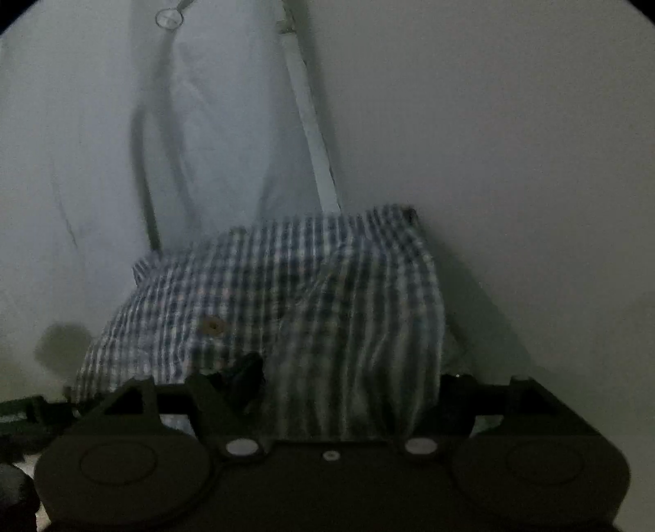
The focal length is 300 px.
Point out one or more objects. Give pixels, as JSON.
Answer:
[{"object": "wall", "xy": [491, 123]}, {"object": "brown button", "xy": [213, 326]}, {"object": "white pipe", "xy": [311, 135]}]

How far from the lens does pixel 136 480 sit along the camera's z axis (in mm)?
39

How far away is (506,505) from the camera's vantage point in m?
0.035

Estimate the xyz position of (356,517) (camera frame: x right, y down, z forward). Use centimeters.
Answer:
(0.4, 3.7, 3.9)

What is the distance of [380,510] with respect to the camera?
0.040m

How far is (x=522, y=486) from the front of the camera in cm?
3.8

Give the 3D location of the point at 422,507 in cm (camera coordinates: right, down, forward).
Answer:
(1.5, 3.7, 4.0)

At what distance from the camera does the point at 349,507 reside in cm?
4.1

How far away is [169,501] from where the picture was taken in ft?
0.120

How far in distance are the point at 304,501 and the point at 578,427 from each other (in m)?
0.062

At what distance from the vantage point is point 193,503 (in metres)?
0.038

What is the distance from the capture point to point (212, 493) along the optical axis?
41 mm
